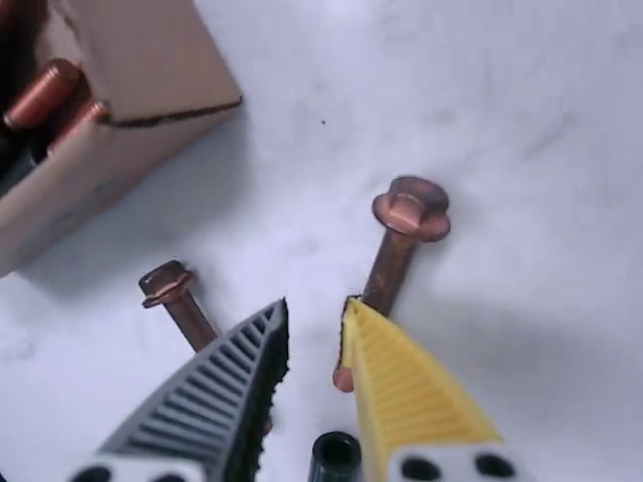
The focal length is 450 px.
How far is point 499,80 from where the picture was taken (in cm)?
10.6

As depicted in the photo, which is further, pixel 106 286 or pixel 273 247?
pixel 106 286

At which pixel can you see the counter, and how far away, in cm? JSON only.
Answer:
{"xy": [522, 100], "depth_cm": 10.6}

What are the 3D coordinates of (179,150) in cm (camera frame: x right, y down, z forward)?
(-4.4, -2.9, 14.1)

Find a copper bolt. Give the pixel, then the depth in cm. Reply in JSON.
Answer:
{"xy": [407, 213], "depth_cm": 10.9}

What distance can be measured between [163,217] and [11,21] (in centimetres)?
7.5

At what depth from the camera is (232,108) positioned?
12.7cm

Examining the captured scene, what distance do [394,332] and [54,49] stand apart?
143 mm

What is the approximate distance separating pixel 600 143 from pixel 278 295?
0.10m

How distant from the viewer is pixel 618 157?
0.10m

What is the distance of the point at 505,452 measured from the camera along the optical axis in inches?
3.14

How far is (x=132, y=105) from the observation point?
9.1cm

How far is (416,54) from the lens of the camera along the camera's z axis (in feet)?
0.36

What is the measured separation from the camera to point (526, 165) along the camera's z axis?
0.11 meters

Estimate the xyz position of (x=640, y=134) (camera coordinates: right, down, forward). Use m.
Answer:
(0.070, -0.024, 0.099)

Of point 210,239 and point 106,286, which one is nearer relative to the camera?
point 210,239

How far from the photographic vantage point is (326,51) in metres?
0.12

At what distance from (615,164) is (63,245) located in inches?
7.66

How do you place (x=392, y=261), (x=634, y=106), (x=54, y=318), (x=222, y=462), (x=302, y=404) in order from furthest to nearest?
(x=54, y=318) → (x=302, y=404) → (x=392, y=261) → (x=634, y=106) → (x=222, y=462)
